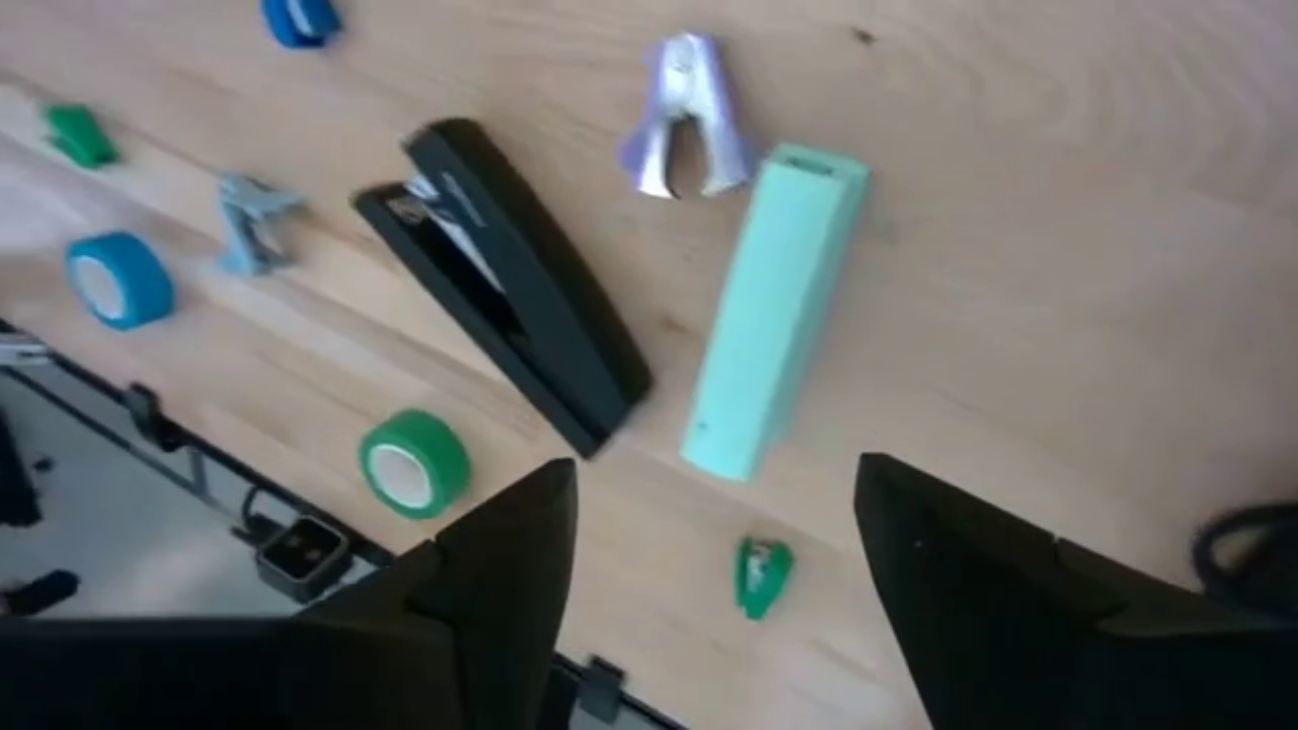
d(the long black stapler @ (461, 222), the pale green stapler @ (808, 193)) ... 146 mm
